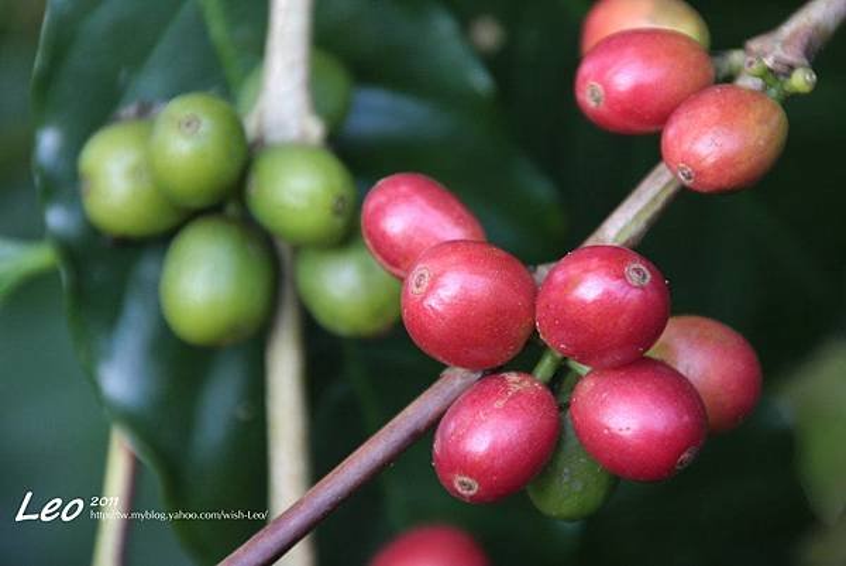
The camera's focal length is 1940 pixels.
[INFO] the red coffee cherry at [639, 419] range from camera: 0.185 meters
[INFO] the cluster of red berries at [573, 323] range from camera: 0.183 meters
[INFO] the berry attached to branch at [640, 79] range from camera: 0.206 meters
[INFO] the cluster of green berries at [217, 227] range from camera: 0.237 meters
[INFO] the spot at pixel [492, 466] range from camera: 0.186 meters
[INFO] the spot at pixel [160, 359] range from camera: 0.249 meters
